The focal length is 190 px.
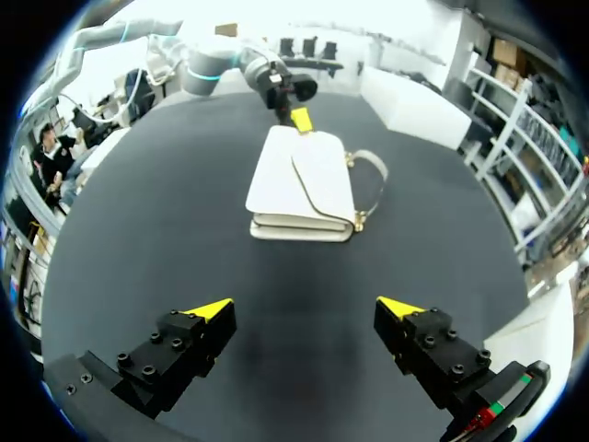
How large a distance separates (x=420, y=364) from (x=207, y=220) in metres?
0.29

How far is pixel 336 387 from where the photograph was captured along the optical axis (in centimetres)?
16.1

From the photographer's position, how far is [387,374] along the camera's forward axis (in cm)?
16.8

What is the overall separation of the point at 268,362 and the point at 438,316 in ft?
0.58

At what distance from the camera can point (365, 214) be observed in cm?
29.3

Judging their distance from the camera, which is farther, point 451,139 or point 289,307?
point 451,139

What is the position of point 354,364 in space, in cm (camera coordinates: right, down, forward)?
(5.7, 15.2, 17.7)

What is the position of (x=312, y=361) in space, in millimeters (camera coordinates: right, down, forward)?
(9, 143, 177)

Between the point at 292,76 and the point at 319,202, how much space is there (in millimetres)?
302

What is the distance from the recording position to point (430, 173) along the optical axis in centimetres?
39.3

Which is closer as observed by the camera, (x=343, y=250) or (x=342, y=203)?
(x=342, y=203)

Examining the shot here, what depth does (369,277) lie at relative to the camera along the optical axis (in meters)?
0.24

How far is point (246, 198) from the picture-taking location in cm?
29.4

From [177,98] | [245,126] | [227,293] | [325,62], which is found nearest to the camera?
[227,293]

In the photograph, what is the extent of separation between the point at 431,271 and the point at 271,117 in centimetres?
51.2

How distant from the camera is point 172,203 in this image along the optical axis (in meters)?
0.28

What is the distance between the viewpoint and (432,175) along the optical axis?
39.0 cm

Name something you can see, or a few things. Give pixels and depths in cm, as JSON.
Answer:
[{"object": "bag", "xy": [304, 185], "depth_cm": 23.2}]
